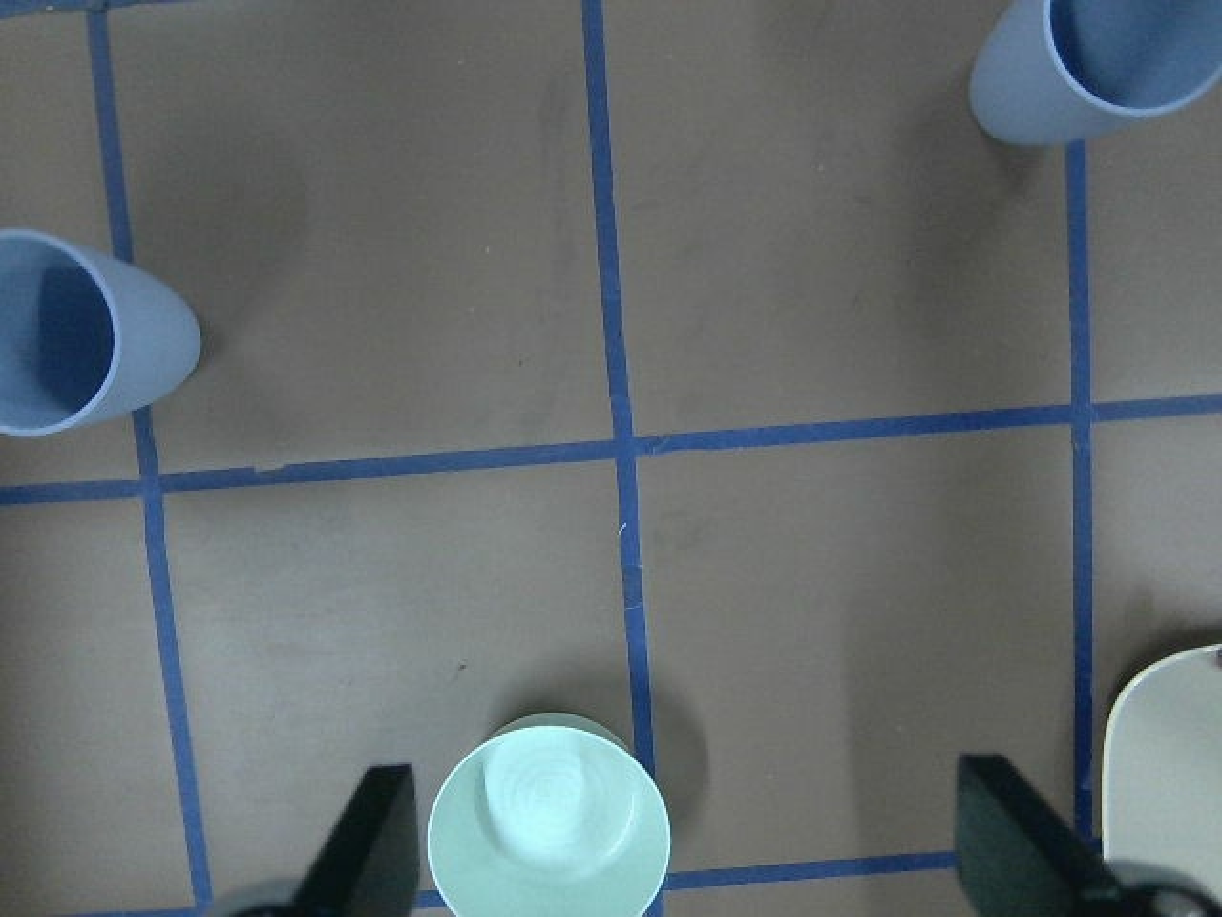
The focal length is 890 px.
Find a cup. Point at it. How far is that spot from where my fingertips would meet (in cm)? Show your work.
Where the fingertips would meet: pixel (680, 781), depth ~ 16.0 cm
Cup: pixel (100, 339), depth ~ 44.4 cm
Ahead = object depth - fingertip depth = 44.4 - 16.0 = 28.4 cm
Right of the fingertips ~ -27.0 cm
Down from the fingertips ~ -11.9 cm
Distance = sqrt(ahead**2 + right**2 + down**2) = sqrt(28.4**2 + (-27.0)**2 + (-11.9)**2) = 41.0 cm
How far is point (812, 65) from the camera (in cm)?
43.7
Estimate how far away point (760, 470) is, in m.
0.462
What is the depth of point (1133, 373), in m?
0.456
